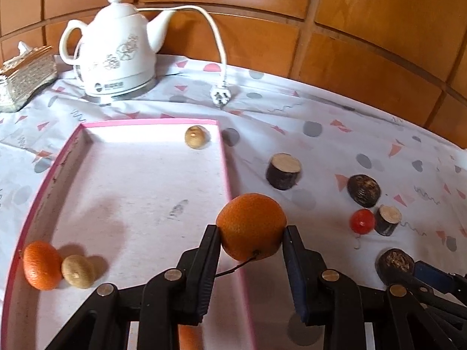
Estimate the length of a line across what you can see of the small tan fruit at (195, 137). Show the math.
Physical size: about 2.7 cm
Edges: (195, 125), (195, 148)
Apparent size = 148 - 125 = 23 px
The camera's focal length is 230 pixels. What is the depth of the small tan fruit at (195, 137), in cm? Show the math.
Distance from the camera = focal length * physical size / apparent size = 230 * 2.7 / 23 = 27.0 cm
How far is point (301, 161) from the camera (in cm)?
29.8
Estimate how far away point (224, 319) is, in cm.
13.9
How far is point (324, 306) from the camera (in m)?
0.066
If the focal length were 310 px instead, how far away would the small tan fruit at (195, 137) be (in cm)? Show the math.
Distance from the camera = focal length * physical size / apparent size = 310 * 2.7 / 23 = 36.4 cm
